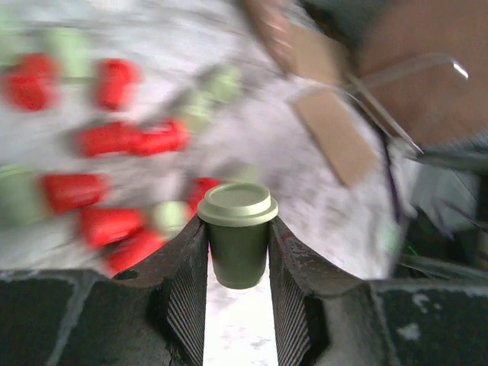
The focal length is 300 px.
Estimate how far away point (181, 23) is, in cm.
37.8
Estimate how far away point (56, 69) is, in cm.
26.0
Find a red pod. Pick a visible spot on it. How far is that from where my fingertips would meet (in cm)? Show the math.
Where the fingertips would meet: at (231, 220), depth ~ 15.0 cm
Red pod: at (69, 192), depth ~ 22.5 cm
Forward = object depth - fingertip depth = 22.5 - 15.0 = 7.5 cm
Right of the fingertips ~ -12.7 cm
Down from the fingertips ~ -1.2 cm
Distance = sqrt(forward**2 + right**2 + down**2) = sqrt(7.5**2 + (-12.7)**2 + (-1.2)**2) = 14.8 cm
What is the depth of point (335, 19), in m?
0.592
